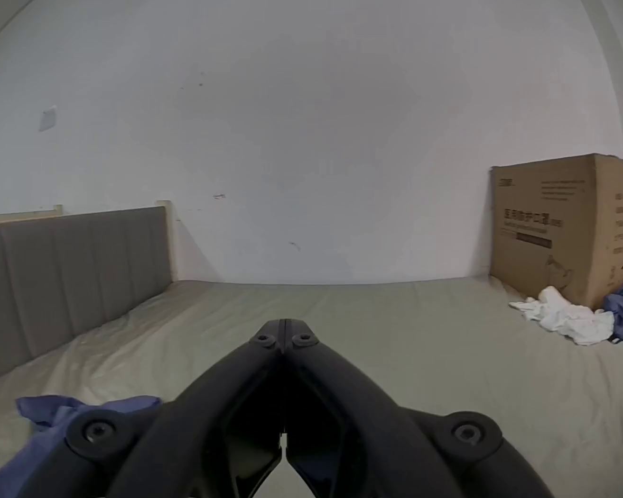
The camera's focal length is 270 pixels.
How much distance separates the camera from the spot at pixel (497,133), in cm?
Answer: From the lens, the spot at pixel (497,133) is about 99.9 centimeters away.
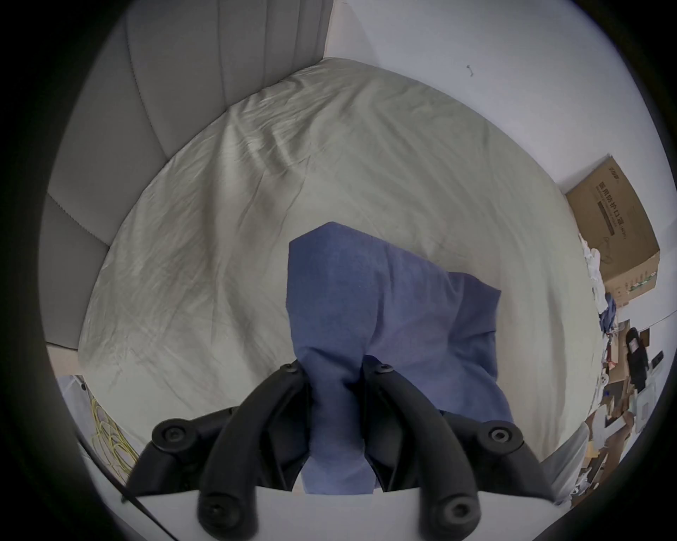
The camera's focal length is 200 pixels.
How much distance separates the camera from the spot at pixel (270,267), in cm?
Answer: From the lens, the spot at pixel (270,267) is about 19.1 centimeters away.
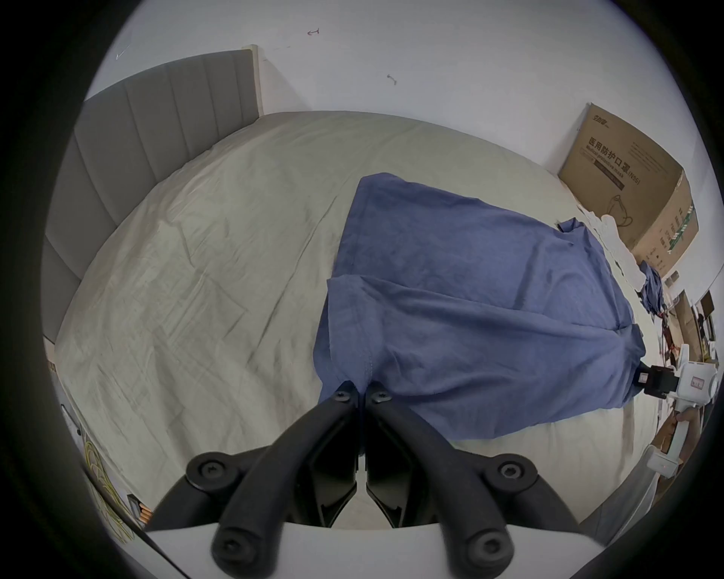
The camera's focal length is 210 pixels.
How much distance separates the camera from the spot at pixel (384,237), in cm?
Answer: From the lens, the spot at pixel (384,237) is about 25.1 centimeters away.
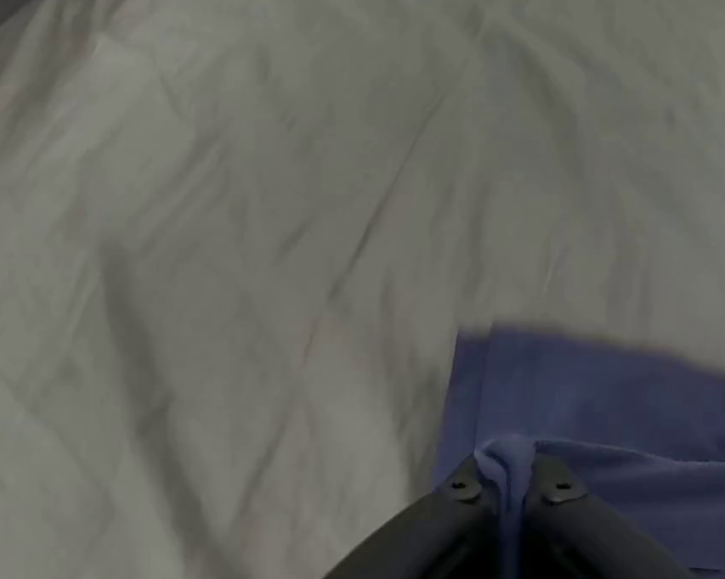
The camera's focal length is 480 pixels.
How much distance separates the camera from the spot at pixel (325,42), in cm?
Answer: From the lens, the spot at pixel (325,42) is about 31.7 centimeters away.
